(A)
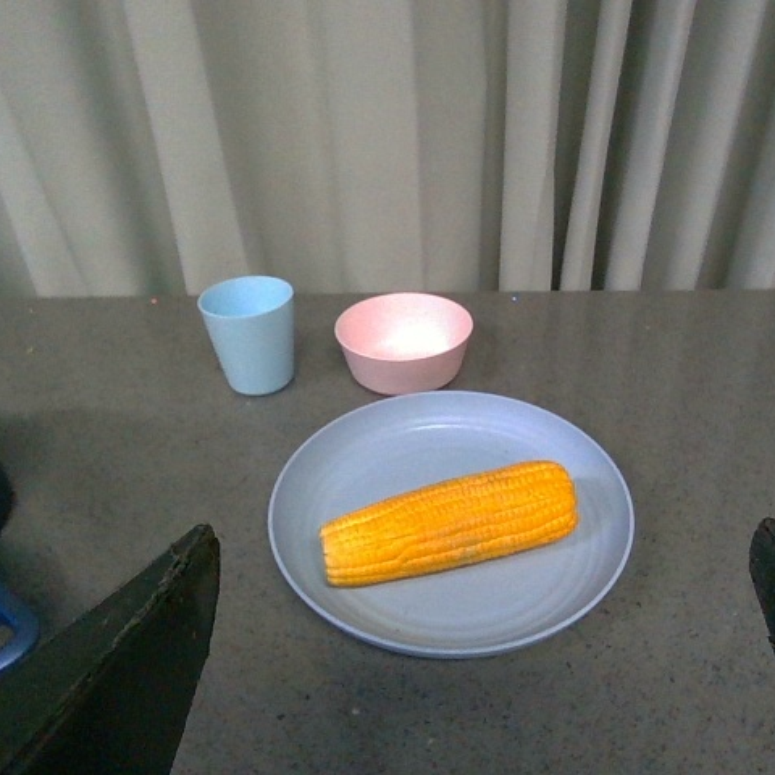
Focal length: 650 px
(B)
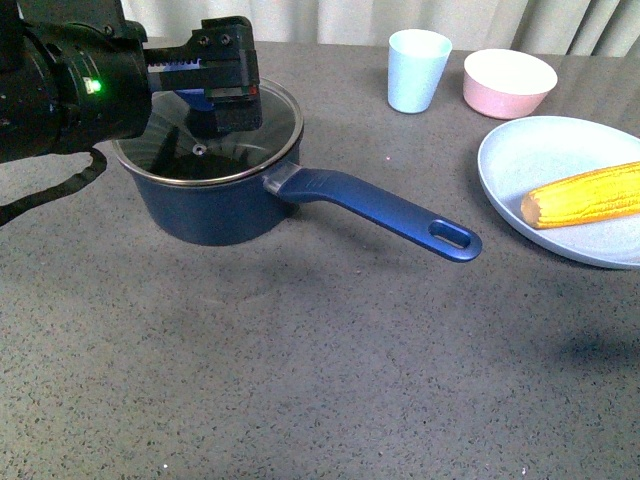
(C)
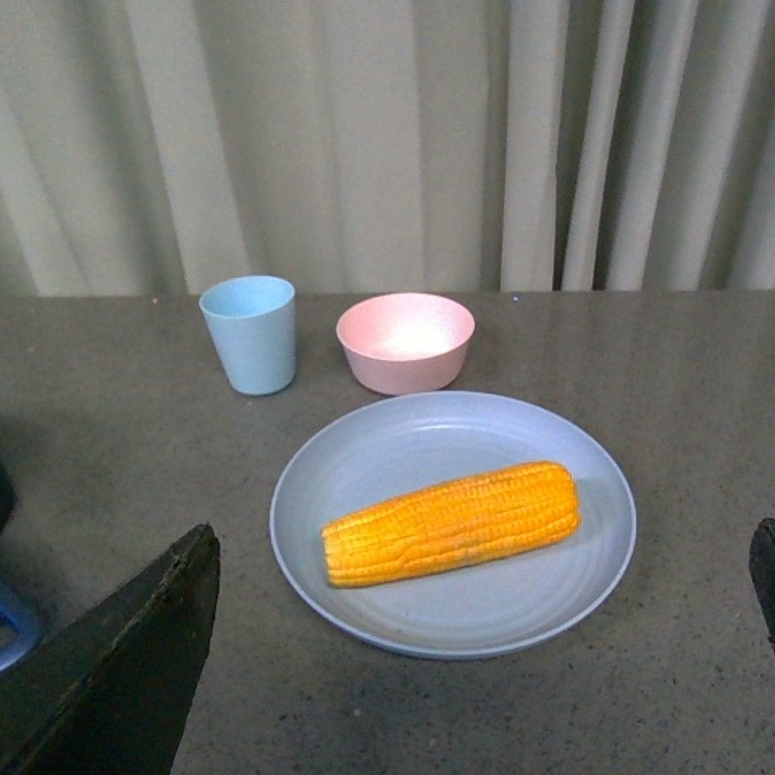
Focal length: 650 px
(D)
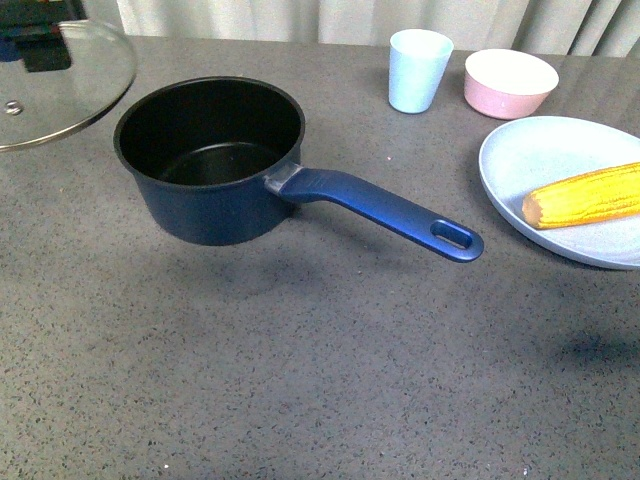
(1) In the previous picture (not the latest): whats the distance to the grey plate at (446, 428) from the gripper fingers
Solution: 39.0 centimeters
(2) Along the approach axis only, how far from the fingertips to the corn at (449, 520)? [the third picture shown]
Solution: 20.3 centimeters
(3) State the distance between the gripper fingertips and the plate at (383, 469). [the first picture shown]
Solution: 36.1 centimeters
